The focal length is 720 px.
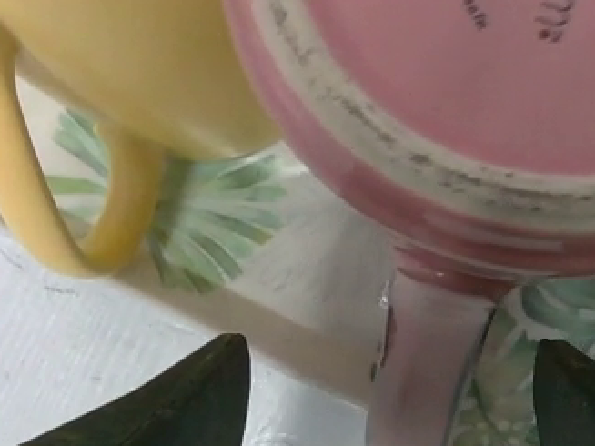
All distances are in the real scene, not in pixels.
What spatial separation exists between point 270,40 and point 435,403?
0.067 m

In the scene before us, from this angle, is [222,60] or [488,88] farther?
[222,60]

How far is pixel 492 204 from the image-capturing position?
0.077m

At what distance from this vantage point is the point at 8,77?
137mm

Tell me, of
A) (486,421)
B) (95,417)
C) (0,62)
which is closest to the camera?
(95,417)

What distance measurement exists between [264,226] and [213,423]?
0.085 metres

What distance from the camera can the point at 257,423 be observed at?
20.1 cm

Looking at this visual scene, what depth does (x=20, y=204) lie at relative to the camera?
6.00 inches

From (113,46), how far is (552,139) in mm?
86

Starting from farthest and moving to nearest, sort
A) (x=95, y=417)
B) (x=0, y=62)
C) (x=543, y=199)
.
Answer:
(x=0, y=62) → (x=95, y=417) → (x=543, y=199)

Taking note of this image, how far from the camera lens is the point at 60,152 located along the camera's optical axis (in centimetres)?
21.7

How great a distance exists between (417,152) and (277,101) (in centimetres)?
1.9

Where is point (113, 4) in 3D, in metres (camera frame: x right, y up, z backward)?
(-0.030, 0.036, -0.125)

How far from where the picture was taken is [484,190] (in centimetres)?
7.7

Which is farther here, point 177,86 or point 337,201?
point 337,201

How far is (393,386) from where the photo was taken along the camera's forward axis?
0.120 metres

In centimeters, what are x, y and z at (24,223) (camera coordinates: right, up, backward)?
(-5.5, 0.0, -15.6)

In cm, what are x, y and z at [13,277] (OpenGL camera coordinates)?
(-8.1, -1.6, -22.0)

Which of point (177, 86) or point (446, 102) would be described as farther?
point (177, 86)

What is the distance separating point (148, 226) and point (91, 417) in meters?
0.102

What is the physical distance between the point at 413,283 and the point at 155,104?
0.082 meters

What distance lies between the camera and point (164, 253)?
207 mm

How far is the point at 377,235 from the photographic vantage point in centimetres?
19.5
